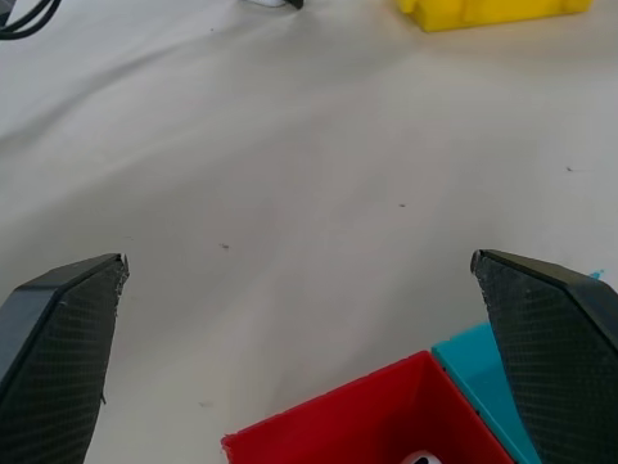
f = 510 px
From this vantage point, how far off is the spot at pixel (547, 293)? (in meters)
That's 0.081 meters.
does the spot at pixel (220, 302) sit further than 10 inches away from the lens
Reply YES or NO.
NO
